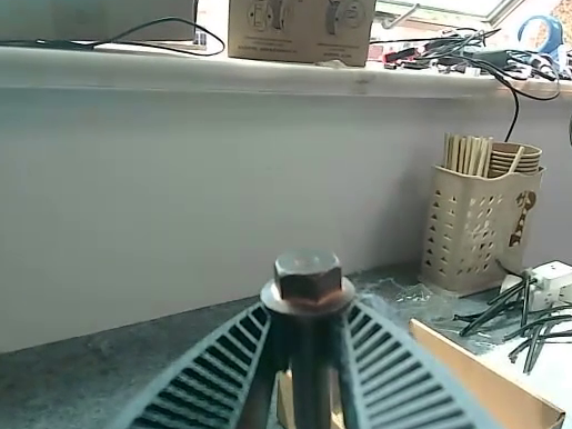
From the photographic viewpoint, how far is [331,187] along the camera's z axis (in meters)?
0.648

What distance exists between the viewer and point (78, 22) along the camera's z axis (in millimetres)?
434

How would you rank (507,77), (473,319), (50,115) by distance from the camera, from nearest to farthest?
(50,115)
(473,319)
(507,77)

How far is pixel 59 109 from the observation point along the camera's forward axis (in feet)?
1.458

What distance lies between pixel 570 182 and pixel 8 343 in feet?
3.042

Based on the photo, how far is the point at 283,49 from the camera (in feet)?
1.856

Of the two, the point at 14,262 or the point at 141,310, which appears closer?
the point at 14,262

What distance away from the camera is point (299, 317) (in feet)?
0.382

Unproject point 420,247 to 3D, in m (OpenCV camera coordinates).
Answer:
(0.208, 0.051, 0.766)

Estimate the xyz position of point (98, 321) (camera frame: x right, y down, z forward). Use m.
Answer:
(-0.188, 0.108, 0.512)

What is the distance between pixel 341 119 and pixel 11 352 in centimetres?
42.6

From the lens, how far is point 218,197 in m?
0.559

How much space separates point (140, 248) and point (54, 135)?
0.139m

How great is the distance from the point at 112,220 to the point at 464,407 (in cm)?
46.4

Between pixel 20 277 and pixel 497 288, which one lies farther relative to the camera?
pixel 497 288

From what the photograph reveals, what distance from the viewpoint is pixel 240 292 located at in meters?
0.618

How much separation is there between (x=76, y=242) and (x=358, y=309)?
427 millimetres

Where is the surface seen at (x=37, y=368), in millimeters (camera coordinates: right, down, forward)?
(-209, 129, 430)

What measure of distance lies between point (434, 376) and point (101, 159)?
441mm

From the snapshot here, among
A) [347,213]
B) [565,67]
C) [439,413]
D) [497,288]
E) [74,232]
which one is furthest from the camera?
[565,67]

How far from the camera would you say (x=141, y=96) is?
0.480 metres

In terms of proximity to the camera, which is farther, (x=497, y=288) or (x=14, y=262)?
(x=497, y=288)

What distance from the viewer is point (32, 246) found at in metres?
0.467
